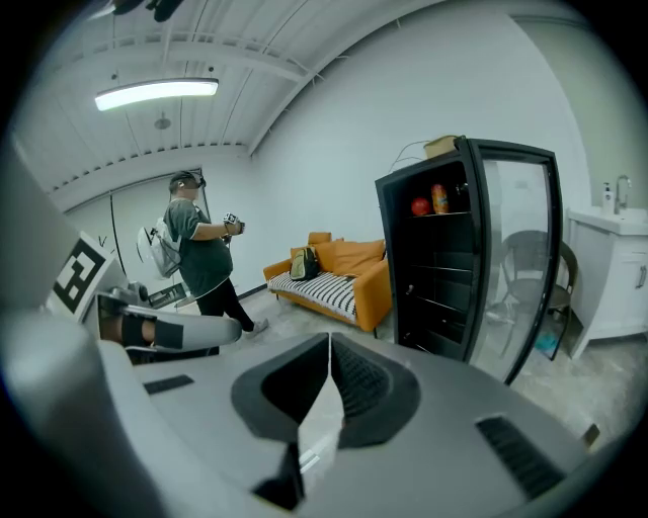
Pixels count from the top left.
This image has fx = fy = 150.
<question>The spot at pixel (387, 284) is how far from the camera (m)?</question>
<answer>1.08 metres</answer>
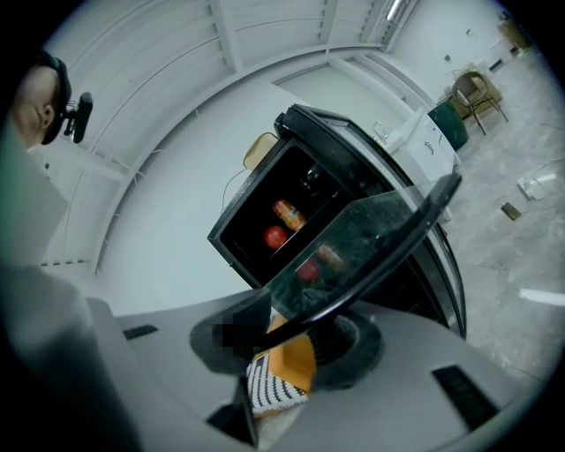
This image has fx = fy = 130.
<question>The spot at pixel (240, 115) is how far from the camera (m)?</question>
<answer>1.15 metres</answer>
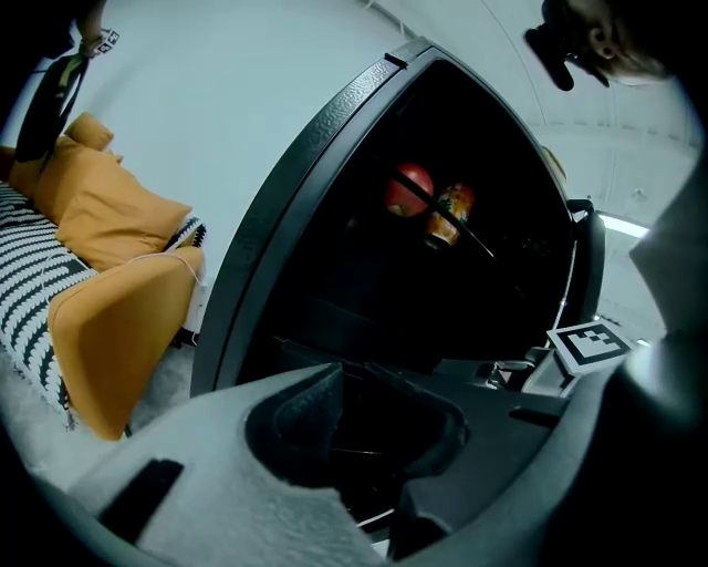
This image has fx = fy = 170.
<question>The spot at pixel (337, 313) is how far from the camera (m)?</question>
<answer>0.41 metres</answer>
